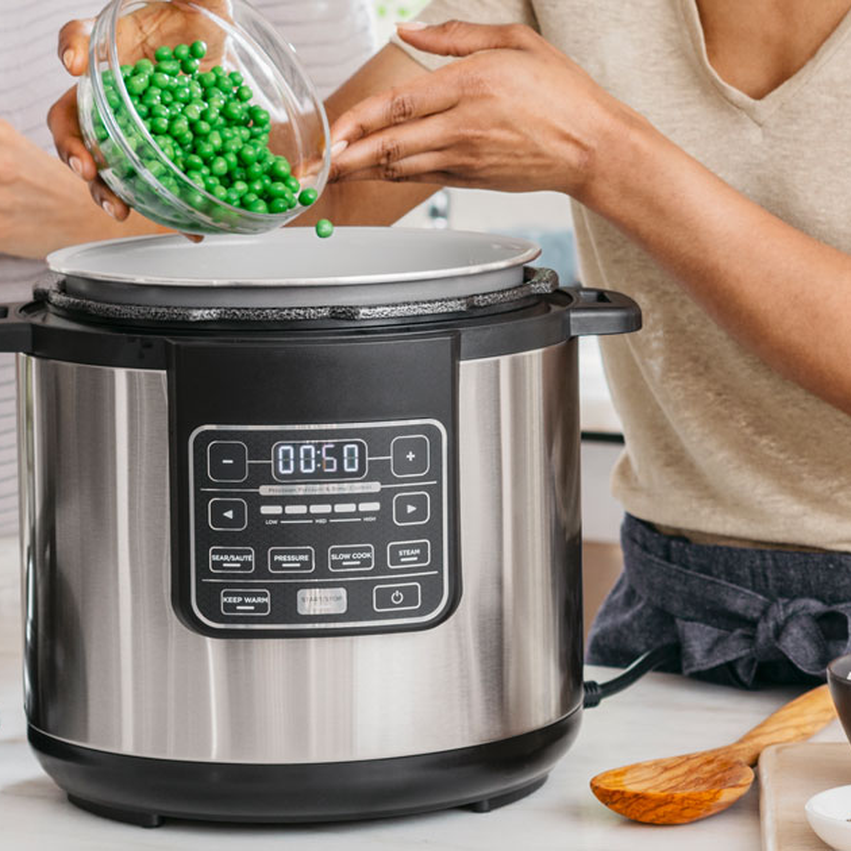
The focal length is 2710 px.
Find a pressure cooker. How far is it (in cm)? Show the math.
Position in the image: (299, 519)
Endpoints: (269, 820), (337, 233)
Apparent span = sqrt((337 - 269)^2 + (820 - 233)^2) = 591 px
Physical span: about 26.6 cm
Depth = focal length * physical span / apparent span = 2710 * 26.6 / 591 = 122.0 cm
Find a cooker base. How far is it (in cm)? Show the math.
Position in the image: (301, 781)
Endpoints: (64, 786), (550, 767)
Apparent span = sqrt((550 - 64)^2 + (786 - 767)^2) = 486 px
Physical span: about 22.1 cm
Depth = focal length * physical span / apparent span = 2710 * 22.1 / 486 = 123.2 cm
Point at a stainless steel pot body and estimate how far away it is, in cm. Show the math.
Position in the image: (295, 680)
Endpoints: (27, 586), (577, 586)
Apparent span = 577 - 27 = 550 px
Physical span: about 24.9 cm
Depth = focal length * physical span / apparent span = 2710 * 24.9 / 550 = 122.7 cm
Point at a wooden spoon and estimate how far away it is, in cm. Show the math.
Position in the image: (708, 767)
Endpoints: (611, 809), (831, 712)
Apparent span = sqrt((831 - 611)^2 + (809 - 712)^2) = 240 px
Physical span: about 11.2 cm
Depth = focal length * physical span / apparent span = 2710 * 11.2 / 240 = 126.5 cm
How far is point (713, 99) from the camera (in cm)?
153.9
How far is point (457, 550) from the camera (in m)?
1.221
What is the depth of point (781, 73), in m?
1.546
